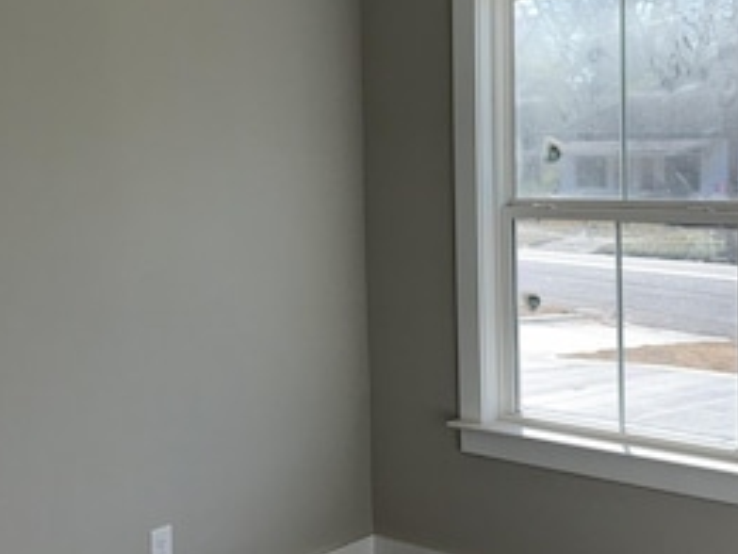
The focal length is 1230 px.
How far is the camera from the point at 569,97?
153 inches

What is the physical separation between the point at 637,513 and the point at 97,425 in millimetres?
1617

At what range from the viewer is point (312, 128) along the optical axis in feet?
13.4

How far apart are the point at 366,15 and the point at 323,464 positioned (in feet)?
5.06

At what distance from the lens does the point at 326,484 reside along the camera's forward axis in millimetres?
4209

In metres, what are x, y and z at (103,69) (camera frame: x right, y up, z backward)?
(-0.74, 0.58, -3.36)

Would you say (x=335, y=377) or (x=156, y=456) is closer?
(x=156, y=456)

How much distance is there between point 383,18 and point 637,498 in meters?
1.75

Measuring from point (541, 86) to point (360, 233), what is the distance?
2.67 feet

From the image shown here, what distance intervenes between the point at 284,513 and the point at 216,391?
0.53 meters

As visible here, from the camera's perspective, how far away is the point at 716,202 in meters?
3.60

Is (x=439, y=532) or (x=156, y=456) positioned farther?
(x=439, y=532)

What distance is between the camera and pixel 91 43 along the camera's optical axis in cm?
333

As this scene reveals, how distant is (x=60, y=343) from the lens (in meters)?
3.30

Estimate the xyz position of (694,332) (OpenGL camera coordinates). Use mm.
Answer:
(941, -157, -3698)

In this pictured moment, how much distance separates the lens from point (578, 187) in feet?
12.8

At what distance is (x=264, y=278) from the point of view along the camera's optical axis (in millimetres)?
3917

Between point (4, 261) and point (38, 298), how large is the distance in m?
0.15

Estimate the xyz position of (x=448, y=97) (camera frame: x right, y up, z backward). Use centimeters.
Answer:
(25, 59, -404)

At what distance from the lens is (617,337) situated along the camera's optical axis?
3.86m
